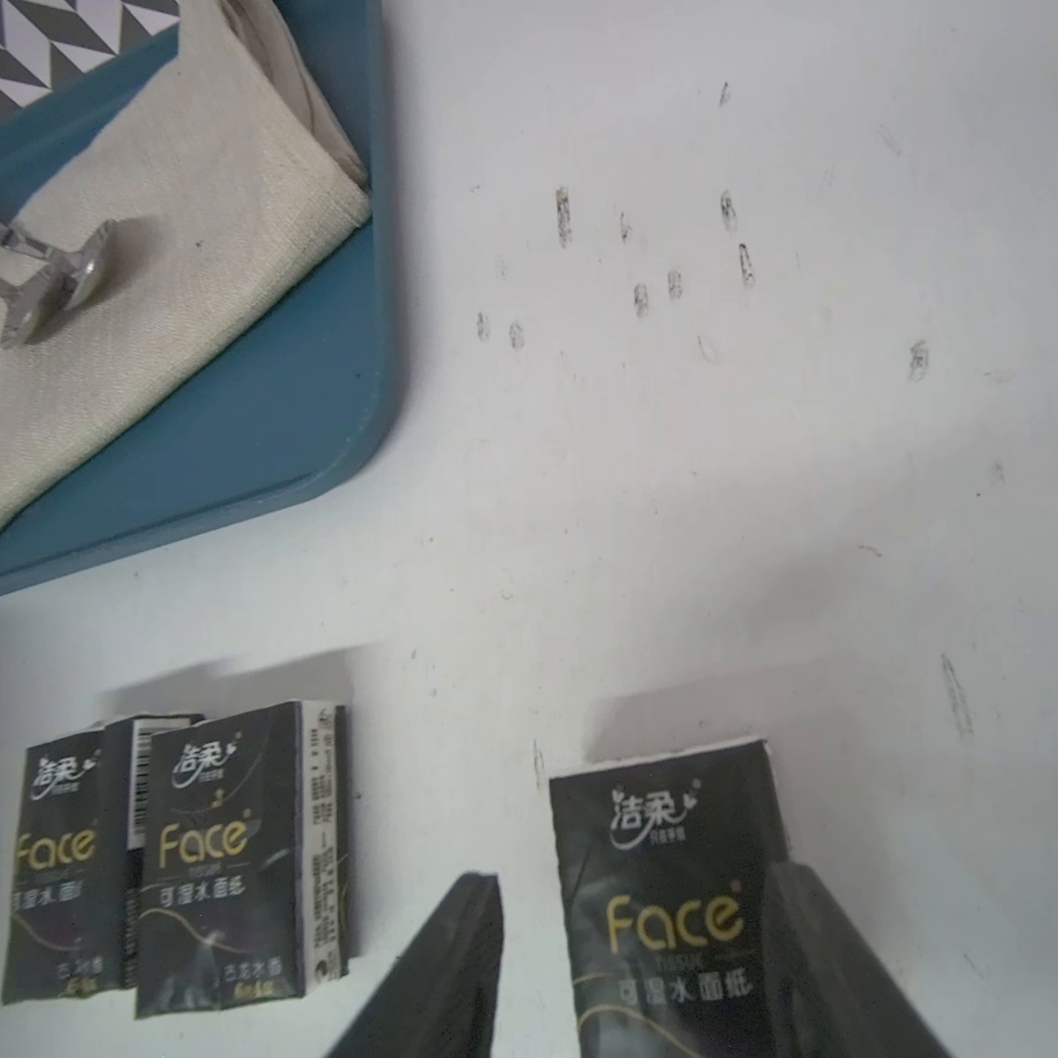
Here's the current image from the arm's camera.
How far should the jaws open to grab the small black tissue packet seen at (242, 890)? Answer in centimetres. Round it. Approx. 5 centimetres
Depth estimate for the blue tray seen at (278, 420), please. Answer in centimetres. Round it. Approx. 19 centimetres
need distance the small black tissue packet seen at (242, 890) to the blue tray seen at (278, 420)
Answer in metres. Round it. Approx. 0.12 metres
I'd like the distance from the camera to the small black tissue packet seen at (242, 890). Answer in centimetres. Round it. Approx. 14 centimetres
